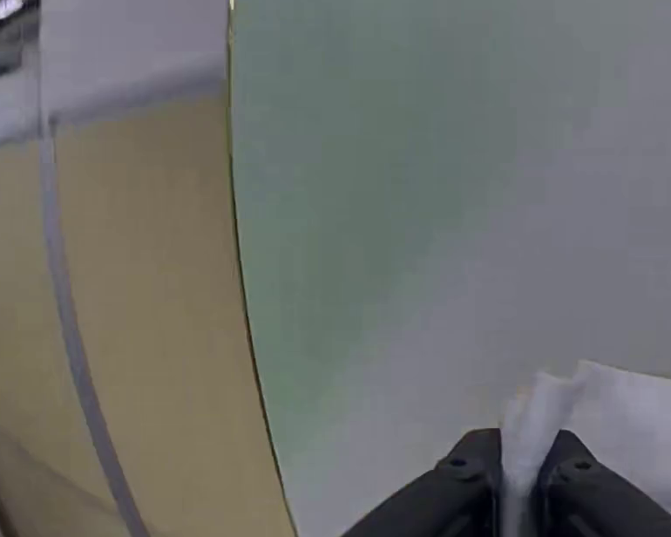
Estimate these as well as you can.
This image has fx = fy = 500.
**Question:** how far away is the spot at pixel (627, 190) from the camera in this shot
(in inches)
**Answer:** Roughly 14.0 inches from the viewpoint.

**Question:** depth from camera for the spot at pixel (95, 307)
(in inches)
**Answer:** Roughly 28.3 inches from the viewpoint.

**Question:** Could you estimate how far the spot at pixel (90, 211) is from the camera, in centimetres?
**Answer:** It's about 68.2 centimetres away.

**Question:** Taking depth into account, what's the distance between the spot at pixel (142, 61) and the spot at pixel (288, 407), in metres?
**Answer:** Around 0.454 metres, point to point.

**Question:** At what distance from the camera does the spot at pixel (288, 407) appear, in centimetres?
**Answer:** Depth: 56.8 centimetres.

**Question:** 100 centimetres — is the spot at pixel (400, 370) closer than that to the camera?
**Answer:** yes

